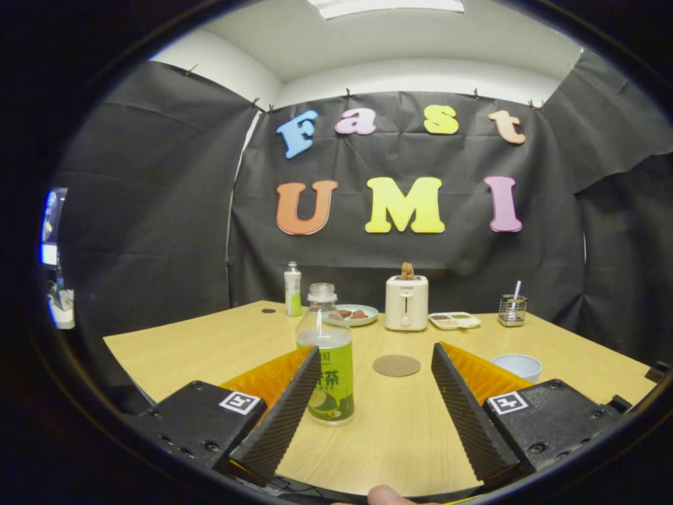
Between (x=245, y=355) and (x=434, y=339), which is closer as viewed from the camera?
(x=245, y=355)

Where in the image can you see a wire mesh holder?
(512, 309)

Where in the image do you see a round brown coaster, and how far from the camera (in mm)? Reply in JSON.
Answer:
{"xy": [397, 365], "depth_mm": 360}

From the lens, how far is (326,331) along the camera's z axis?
0.206 metres

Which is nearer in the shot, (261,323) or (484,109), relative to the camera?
(261,323)

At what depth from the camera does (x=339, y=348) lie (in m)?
0.201

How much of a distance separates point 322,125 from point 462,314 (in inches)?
49.75

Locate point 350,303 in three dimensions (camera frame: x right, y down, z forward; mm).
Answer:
(54, 250, 949)

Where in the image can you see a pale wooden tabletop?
(402, 435)

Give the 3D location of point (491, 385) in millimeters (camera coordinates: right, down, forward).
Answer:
(71, 75, 71)

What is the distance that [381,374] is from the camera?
33.0 cm

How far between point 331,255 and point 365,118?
85.9cm

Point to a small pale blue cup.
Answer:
[518,367]

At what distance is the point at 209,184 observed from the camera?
38.86 inches

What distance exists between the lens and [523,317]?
1.603ft

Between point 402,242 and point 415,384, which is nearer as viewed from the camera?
point 415,384

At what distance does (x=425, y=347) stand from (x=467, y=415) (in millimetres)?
448

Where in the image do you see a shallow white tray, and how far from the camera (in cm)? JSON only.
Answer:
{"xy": [454, 320], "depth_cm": 60.6}

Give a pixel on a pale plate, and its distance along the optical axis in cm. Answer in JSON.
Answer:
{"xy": [370, 317], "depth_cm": 69.1}

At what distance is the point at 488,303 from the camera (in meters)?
0.766

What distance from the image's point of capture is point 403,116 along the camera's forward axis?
951 millimetres

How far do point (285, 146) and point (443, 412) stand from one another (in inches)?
55.16

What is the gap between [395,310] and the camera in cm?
60.2
